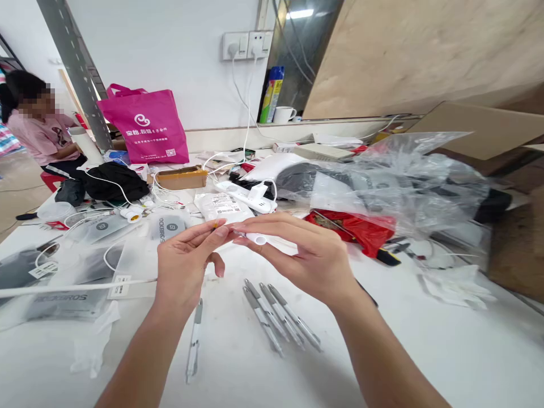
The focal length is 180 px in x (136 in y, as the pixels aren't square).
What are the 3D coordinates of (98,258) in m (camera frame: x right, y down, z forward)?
(-0.402, 0.176, 0.311)

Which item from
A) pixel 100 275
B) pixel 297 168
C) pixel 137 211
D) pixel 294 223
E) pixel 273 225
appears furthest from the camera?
pixel 297 168

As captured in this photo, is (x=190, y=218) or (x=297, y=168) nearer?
(x=190, y=218)

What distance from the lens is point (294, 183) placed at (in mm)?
626

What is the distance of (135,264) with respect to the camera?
323mm

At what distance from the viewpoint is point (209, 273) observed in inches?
15.42

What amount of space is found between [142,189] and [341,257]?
632 millimetres

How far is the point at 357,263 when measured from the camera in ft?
1.85

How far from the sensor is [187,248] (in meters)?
0.23

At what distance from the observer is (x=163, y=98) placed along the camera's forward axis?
1.927 feet

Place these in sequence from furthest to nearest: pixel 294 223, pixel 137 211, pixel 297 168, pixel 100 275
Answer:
pixel 297 168 → pixel 137 211 → pixel 100 275 → pixel 294 223

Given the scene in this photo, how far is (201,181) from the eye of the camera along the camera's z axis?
63.8 cm

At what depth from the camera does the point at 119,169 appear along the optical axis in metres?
0.50

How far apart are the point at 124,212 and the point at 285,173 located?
540mm

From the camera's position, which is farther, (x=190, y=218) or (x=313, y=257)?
(x=190, y=218)

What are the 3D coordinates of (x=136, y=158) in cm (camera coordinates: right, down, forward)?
(-59.6, -28.0, 66.2)

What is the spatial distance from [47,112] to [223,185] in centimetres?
138.7

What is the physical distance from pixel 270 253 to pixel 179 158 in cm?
76.7

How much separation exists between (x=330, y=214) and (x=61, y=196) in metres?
0.87

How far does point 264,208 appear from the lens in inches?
23.36

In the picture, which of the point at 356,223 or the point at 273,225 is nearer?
the point at 273,225

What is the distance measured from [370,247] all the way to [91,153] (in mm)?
1159

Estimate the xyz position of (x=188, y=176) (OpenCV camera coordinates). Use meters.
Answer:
(-0.283, -0.133, 0.573)
